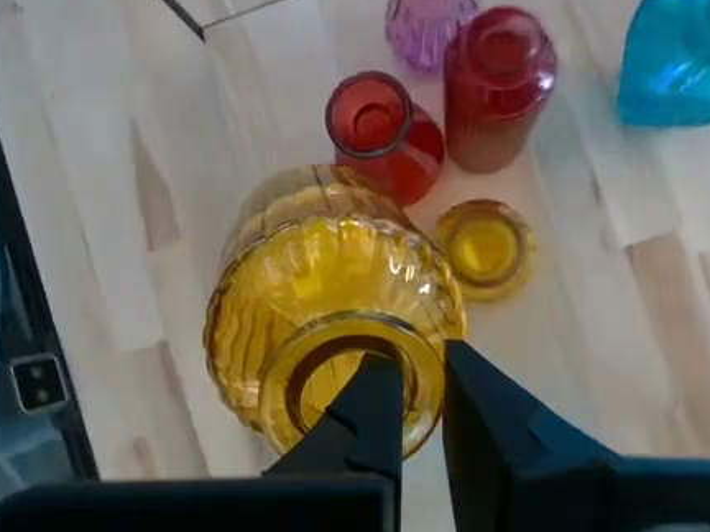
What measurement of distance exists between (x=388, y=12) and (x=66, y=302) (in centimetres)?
34.8

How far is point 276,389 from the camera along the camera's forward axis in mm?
105

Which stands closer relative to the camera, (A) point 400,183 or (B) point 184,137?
(A) point 400,183

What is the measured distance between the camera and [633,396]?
14.57 inches

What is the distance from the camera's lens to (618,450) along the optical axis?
1.216 feet

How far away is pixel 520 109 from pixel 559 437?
0.650 feet

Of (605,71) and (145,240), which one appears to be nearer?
(605,71)

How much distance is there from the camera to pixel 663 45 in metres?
0.280

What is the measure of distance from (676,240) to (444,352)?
343 mm

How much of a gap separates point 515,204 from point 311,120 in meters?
0.150

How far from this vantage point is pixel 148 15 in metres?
0.448

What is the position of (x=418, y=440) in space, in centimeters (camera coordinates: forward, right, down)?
(9.4, 1.1, 3.1)

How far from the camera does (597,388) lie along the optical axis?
375mm

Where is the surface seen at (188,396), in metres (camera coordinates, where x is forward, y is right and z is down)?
(0.430, -0.134, 0.105)

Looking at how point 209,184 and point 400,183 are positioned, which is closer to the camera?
point 400,183

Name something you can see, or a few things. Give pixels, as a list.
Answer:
- yellow vase [326, 316]

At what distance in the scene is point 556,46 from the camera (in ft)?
1.272

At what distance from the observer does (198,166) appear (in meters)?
0.436
